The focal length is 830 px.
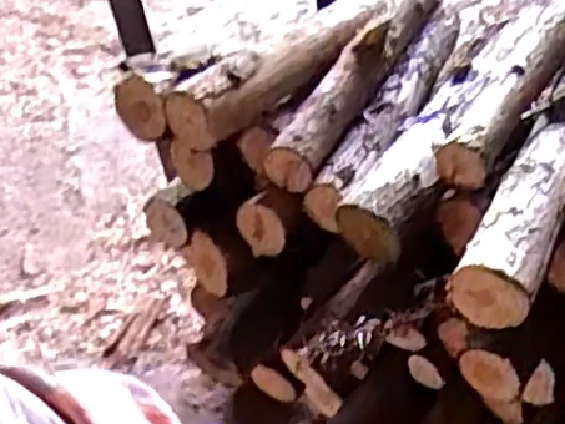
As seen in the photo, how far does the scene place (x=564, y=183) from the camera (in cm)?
87.5

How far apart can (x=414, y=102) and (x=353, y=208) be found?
332 mm

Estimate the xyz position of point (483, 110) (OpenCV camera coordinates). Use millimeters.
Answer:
(254, -129, 1033)

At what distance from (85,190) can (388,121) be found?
4.404 feet

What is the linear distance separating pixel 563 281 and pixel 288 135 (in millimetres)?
388

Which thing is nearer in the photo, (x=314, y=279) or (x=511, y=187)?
(x=511, y=187)

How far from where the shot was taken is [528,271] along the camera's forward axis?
0.779 metres

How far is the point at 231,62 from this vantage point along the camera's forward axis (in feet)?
3.680

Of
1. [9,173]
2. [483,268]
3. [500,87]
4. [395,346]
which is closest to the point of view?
[483,268]

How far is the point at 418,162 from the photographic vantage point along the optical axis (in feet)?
3.282

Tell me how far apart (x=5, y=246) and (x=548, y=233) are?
1716 mm

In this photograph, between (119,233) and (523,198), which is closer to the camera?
(523,198)

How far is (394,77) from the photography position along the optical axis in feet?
3.952

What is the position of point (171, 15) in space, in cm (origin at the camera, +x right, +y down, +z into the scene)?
(-37.2, -66.2, 282.7)

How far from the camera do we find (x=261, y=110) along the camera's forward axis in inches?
46.28

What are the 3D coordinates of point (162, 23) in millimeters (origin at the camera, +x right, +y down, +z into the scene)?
(-397, -631, 2804)

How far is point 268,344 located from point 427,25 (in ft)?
1.805

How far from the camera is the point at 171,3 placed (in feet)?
9.345

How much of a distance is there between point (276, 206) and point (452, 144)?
273 mm

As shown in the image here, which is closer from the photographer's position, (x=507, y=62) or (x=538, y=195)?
(x=538, y=195)

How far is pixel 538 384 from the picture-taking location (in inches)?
39.70

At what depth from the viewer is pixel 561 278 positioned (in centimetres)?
92.5

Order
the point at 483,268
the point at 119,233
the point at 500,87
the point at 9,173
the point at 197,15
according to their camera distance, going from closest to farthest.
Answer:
the point at 483,268, the point at 500,87, the point at 119,233, the point at 9,173, the point at 197,15
